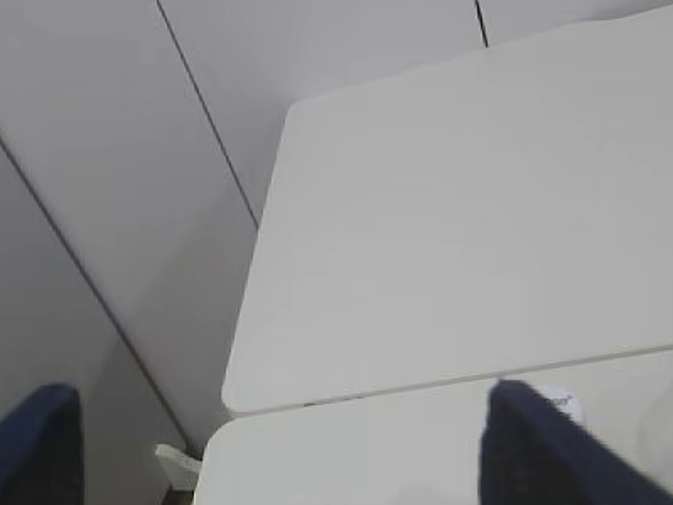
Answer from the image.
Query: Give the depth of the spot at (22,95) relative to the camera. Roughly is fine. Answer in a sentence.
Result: The depth at the spot at (22,95) is 118 centimetres.
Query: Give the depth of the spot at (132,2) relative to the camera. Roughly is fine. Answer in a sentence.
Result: The depth at the spot at (132,2) is 108 centimetres.
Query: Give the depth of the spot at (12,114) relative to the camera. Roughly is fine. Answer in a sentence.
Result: The depth at the spot at (12,114) is 120 centimetres.
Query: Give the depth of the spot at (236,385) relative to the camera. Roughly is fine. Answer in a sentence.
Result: The depth at the spot at (236,385) is 72 centimetres.
